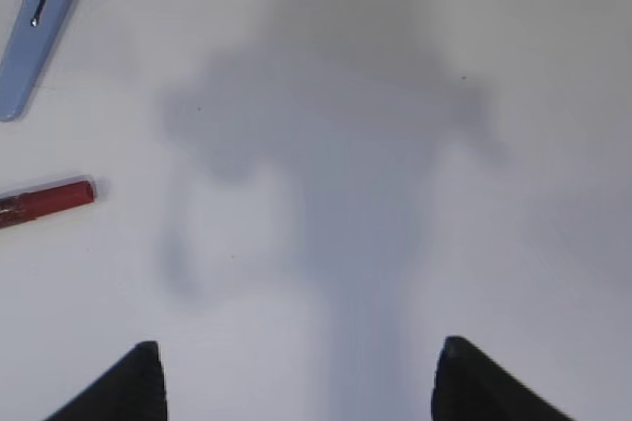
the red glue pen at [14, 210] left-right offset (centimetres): left: 13
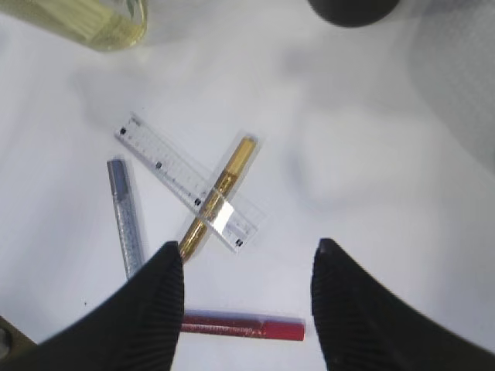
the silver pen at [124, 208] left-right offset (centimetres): left: 10
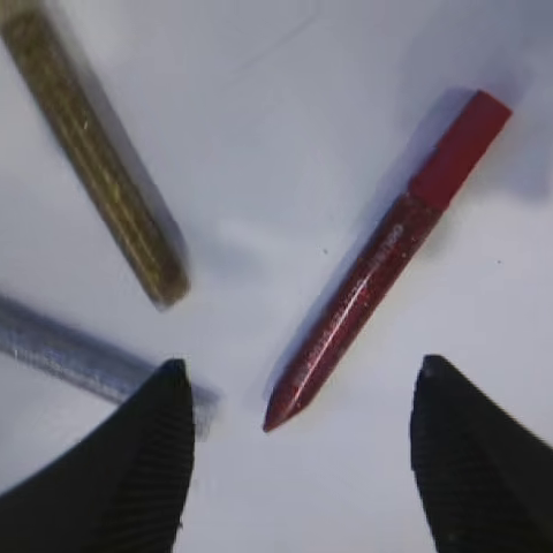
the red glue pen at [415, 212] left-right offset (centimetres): right: 3
